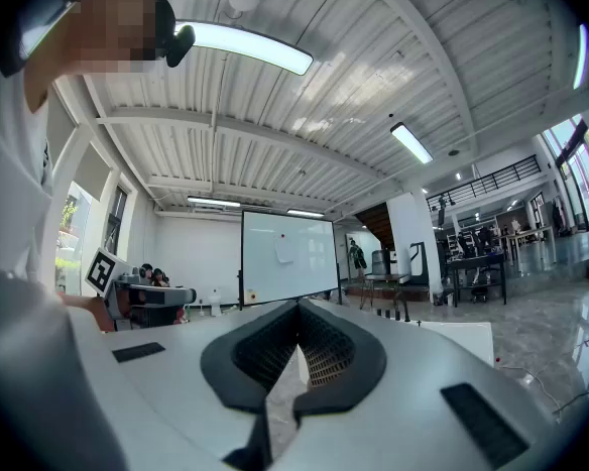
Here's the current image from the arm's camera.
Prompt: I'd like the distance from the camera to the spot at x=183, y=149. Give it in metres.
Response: Maybe 1.881 m.

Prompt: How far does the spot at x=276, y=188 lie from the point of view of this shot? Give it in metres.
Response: About 3.448 m from the camera.

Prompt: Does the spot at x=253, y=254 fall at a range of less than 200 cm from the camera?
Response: yes

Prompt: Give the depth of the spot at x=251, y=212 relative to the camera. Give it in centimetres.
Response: Roughly 146.6 cm.

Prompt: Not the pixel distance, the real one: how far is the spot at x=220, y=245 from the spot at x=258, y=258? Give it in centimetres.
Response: Close to 303.7 cm.

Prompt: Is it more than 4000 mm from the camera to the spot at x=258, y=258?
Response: no

